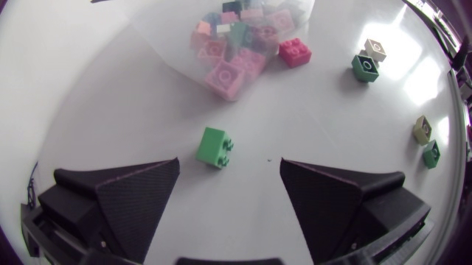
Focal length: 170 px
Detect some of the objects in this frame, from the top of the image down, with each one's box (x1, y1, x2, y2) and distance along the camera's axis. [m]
- pink toy brick: [240, 9, 263, 24]; 0.208 m
- pink toy brick: [221, 12, 240, 24]; 0.212 m
- pink toy brick: [279, 38, 312, 68]; 0.180 m
- pink toy brick: [230, 48, 266, 82]; 0.177 m
- green toy brick: [352, 54, 379, 82]; 0.161 m
- pink toy brick: [205, 60, 244, 101]; 0.173 m
- green toy brick: [196, 127, 234, 169]; 0.143 m

